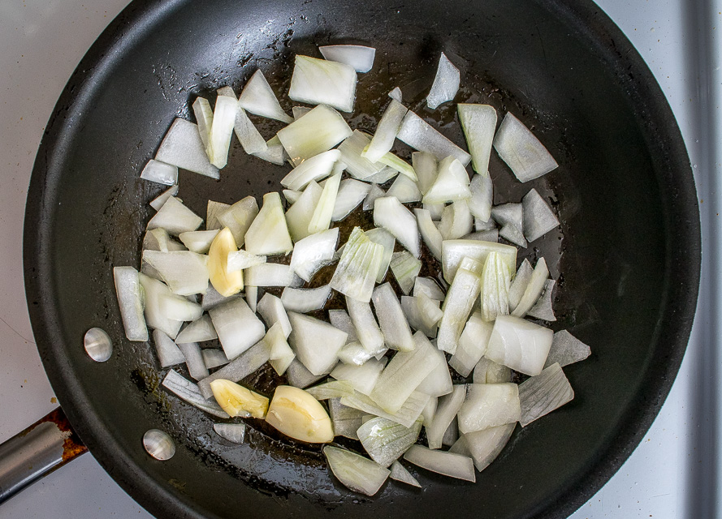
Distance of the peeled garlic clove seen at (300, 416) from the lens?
roughly 24.9 cm
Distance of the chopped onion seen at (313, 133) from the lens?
roughly 26.0 cm
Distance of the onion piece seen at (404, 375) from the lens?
roughly 24.8 cm
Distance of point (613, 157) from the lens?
roughly 25.3 cm
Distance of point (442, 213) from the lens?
roughly 26.4 cm
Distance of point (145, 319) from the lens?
roughly 25.8 cm
